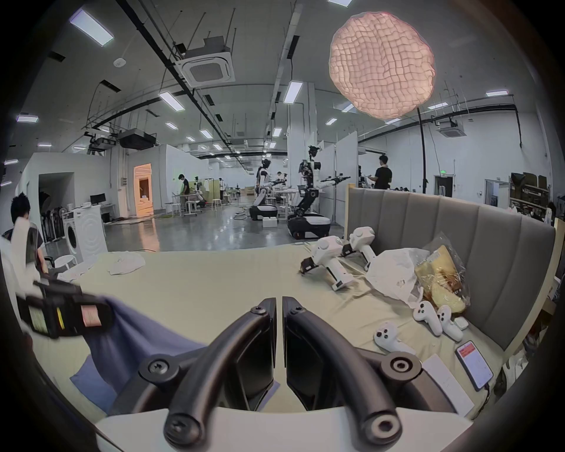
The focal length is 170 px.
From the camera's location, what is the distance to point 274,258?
0.87 metres

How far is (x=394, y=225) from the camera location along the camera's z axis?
641 mm

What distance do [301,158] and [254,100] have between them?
3223 mm

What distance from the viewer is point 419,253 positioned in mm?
486

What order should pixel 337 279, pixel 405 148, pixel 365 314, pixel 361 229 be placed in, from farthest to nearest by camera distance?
pixel 405 148 > pixel 361 229 > pixel 337 279 > pixel 365 314

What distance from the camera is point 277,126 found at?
20.628 ft

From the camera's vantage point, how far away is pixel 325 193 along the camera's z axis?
12.884ft

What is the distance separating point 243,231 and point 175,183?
5.03 meters

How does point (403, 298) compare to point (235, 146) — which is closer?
point (403, 298)

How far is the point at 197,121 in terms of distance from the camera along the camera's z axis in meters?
5.72

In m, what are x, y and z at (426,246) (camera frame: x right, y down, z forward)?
(0.532, 0.075, 0.469)

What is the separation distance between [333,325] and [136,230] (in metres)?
5.25

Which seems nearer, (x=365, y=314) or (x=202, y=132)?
(x=365, y=314)

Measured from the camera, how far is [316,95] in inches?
207.97

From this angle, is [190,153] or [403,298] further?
[190,153]

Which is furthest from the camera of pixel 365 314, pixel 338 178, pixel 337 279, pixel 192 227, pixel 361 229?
pixel 192 227

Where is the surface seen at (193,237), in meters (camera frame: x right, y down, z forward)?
(-1.742, 0.212, 2.964)

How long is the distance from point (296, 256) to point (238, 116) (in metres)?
7.86

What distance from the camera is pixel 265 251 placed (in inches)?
38.02

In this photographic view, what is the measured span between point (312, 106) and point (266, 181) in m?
3.90

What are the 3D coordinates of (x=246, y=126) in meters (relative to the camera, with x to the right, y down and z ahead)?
(-1.719, -4.714, 6.892)

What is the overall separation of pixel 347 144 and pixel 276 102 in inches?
182.49

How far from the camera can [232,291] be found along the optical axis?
0.57 metres
